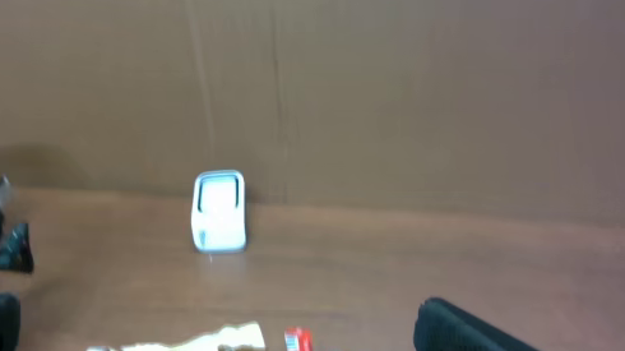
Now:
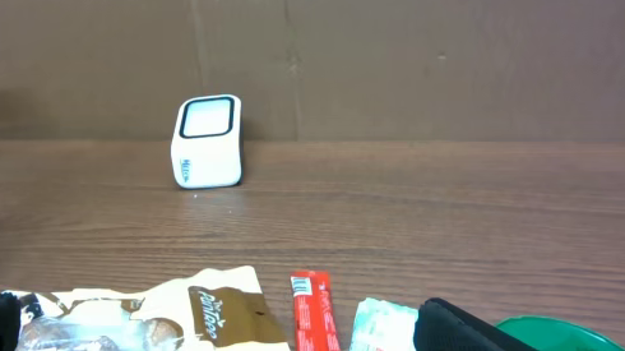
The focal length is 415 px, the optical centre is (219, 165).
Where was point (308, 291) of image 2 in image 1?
[296, 348]
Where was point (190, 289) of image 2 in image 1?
[219, 348]
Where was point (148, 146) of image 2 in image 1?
[166, 201]
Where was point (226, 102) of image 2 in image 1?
[232, 180]
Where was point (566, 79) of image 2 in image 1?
[486, 172]
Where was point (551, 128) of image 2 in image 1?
[477, 204]
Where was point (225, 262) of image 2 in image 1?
[237, 320]
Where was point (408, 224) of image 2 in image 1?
[367, 290]
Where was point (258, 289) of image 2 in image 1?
[262, 344]
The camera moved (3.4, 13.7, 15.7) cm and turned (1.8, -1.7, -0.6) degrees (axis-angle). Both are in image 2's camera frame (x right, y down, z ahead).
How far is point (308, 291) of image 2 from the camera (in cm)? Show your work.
In image 1: (296, 348)
Lens distortion: small
Without the rotation = (296, 348) rotated by (-1.8, 1.7, 0.6) degrees = (308, 366)
Shift in y = 366 − 291 = 75 px
Pixels from centre = 366 − 165 = 201 px
Depth = (focal length × move down − pixels from centre × move ahead) / shift = (415 × 13.7 − 201 × 15.7) / 75 = (5685.5 − 3155.7) / 75 = 2529.8 / 75 = 33.7 cm
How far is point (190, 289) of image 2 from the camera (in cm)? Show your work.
In image 1: (219, 348)
Lens distortion: small
Without the rotation = (219, 348) rotated by (-1.8, 1.7, 0.6) degrees = (229, 364)
Shift in y = 364 − 289 = 75 px
Pixels from centre = 364 − 165 = 199 px
Depth = (focal length × move down − pixels from centre × move ahead) / shift = (415 × 13.7 − 199 × 15.7) / 75 = (5685.5 − 3124.3) / 75 = 2561.2 / 75 = 34.1 cm
